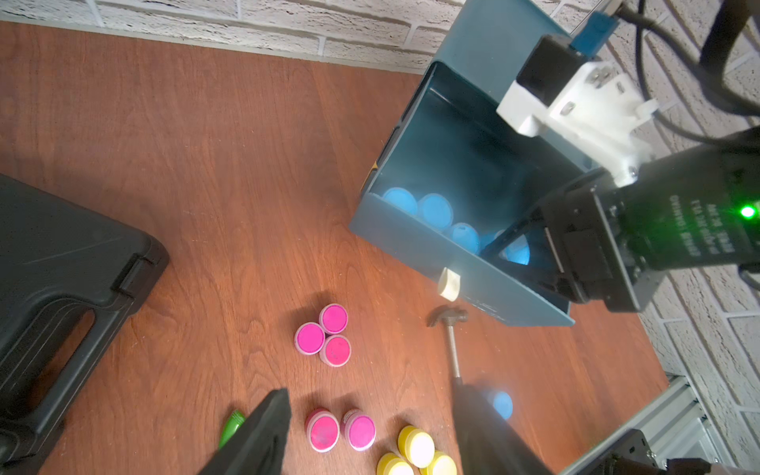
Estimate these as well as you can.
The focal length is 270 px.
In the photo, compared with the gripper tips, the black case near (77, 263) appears higher.
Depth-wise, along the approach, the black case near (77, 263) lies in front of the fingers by 5.3 in.
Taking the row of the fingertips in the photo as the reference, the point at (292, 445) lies below it.
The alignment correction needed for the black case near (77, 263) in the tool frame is 10.0 in left and 1.1 in down.
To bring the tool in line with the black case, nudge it left.
